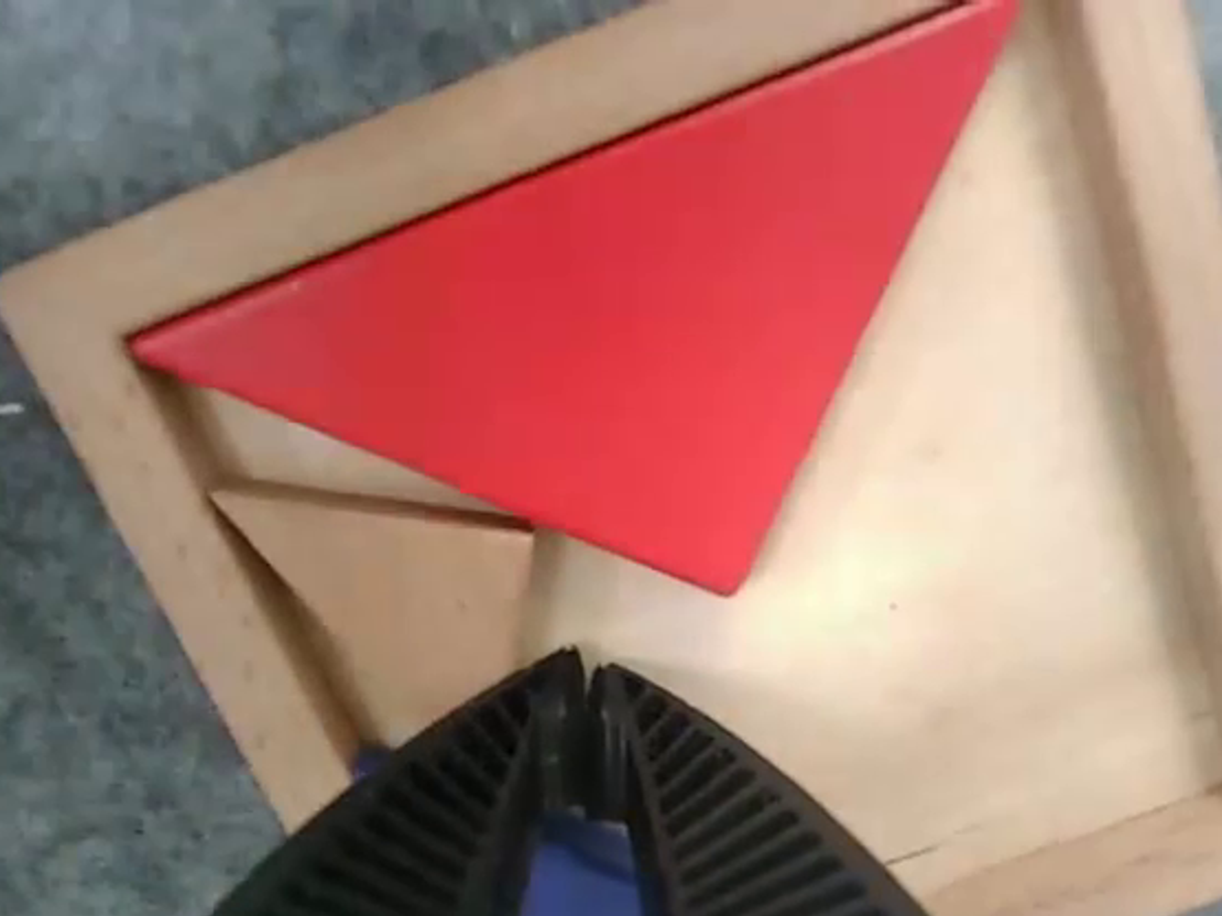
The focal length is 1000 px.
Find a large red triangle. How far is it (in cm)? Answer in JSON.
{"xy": [593, 351], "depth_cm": 11.1}
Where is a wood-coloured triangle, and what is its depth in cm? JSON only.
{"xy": [408, 606], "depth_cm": 11.9}
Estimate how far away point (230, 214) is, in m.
0.104
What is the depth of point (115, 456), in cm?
11.0
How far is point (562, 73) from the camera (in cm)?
10.4
